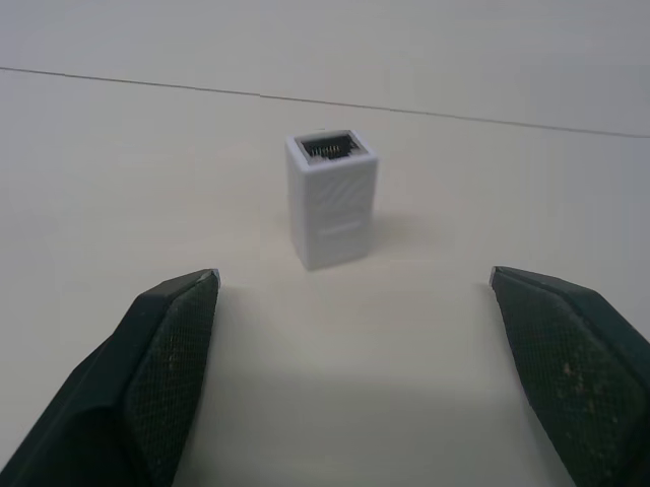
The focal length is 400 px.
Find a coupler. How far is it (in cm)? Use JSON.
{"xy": [332, 198], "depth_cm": 10.6}
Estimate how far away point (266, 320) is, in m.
0.111
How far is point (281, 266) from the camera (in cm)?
12.5
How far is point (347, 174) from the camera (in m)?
0.102
